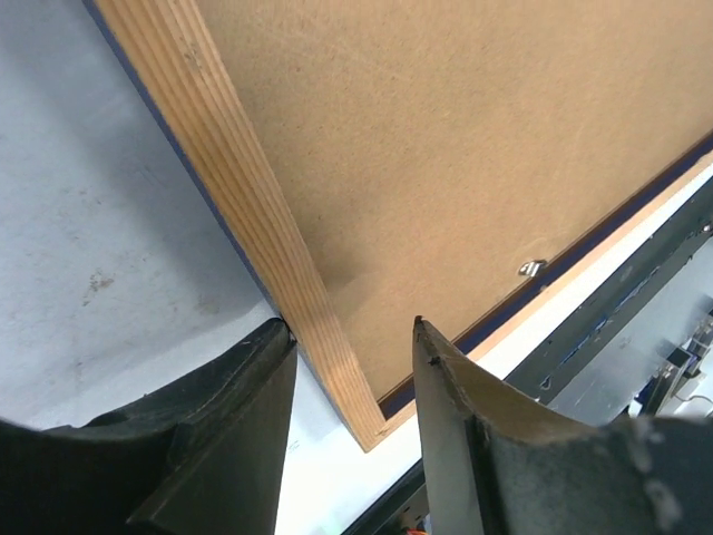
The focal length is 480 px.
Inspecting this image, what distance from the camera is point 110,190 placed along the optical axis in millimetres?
111

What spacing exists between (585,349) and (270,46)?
0.416 metres

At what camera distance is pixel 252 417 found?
97 millimetres

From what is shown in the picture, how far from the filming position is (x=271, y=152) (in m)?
0.129

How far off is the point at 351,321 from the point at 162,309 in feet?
0.246

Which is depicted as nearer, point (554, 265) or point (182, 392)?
point (182, 392)

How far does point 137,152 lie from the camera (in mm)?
110

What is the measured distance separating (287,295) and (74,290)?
5.6 cm

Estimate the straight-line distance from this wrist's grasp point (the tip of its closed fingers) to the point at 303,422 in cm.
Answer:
8.7

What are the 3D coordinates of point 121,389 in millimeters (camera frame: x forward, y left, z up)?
(144, 70, -36)

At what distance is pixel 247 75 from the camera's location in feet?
0.373

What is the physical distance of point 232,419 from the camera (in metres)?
0.084

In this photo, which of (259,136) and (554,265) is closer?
(259,136)

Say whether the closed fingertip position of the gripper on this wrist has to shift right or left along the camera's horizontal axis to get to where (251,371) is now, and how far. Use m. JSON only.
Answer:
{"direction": "left", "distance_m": 0.020}

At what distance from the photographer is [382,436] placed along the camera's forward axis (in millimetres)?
233

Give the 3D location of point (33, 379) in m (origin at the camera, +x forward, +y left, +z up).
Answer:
(0.125, 0.083, -0.029)

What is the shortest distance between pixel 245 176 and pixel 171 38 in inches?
1.36

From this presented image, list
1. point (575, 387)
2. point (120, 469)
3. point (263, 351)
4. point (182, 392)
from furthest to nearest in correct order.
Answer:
point (575, 387) → point (263, 351) → point (182, 392) → point (120, 469)

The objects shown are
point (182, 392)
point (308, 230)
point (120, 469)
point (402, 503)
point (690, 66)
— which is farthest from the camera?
point (402, 503)

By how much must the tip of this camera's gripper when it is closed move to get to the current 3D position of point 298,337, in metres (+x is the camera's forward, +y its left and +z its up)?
(0.010, 0.018, -0.004)

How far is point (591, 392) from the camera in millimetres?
555

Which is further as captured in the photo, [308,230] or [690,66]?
[690,66]

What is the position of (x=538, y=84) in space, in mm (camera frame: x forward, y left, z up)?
(180, -69, 69)

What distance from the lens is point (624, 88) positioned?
0.220m

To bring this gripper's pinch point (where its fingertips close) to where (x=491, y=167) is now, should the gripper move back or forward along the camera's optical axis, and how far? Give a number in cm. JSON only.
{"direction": "forward", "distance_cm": 4.2}

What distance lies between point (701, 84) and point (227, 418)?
31.6 cm
